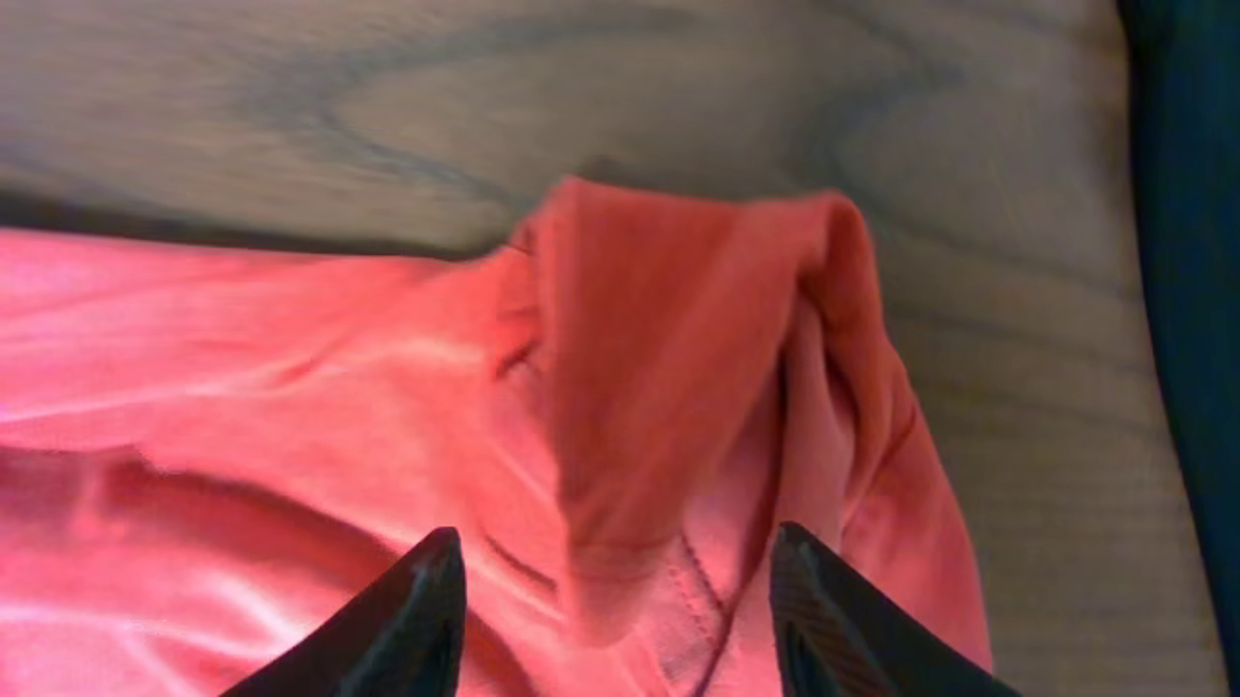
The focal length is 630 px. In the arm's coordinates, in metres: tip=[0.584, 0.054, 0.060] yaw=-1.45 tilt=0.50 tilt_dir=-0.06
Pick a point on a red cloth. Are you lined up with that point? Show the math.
Red cloth: at (225, 481)
Where the gripper would land: (590, 503)
Error right in the image ≈ -0.090 m
Error up in the image ≈ 0.004 m
Image right, in the arm's axes = (cos(yaw), sin(yaw)) = (cos(-1.45), sin(-1.45)) = (0.121, -0.993)
Image up, in the arm's axes = (-sin(yaw), cos(yaw)) = (0.993, 0.121)
Move = error right × image right + error up × image up = -0.090 × (0.121, -0.993) + 0.004 × (0.993, 0.121) = (-0.007, 0.090) m
Target = tip + move = (0.584, 0.054) + (-0.007, 0.090) = (0.577, 0.144) m
Length of the move = √((-0.007)² + 0.090²) = 0.090 m
Lined up (within 0.02 m)? 0.090 ≥ 0.02, so no
